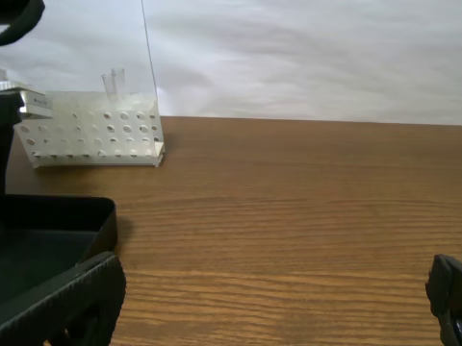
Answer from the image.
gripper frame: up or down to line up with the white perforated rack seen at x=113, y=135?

down

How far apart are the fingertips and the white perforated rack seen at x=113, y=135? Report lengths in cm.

41.5

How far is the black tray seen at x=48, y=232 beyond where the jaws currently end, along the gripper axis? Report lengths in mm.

192

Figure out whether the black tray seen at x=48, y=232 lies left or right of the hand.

left

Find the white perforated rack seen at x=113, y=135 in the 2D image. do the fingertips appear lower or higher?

lower

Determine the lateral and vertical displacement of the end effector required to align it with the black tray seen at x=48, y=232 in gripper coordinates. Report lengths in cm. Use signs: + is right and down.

-24.9, 14.1

